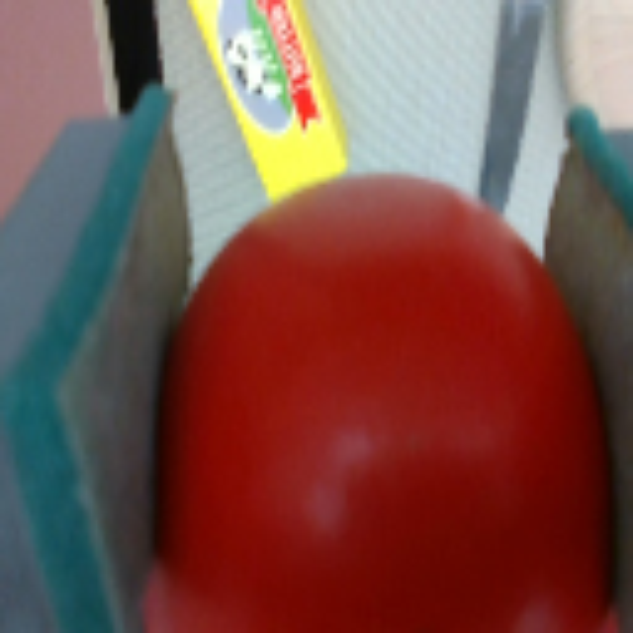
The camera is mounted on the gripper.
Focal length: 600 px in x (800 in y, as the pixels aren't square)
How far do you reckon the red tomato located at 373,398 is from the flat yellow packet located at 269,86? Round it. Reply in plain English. roughly 8 inches
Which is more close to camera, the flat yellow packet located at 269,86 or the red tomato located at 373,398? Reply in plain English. The red tomato is closest.
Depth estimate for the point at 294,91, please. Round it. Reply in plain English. Maybe 9 inches.
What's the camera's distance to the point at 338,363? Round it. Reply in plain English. 2 inches from the camera.
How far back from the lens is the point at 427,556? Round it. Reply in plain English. Estimated at 2 inches.
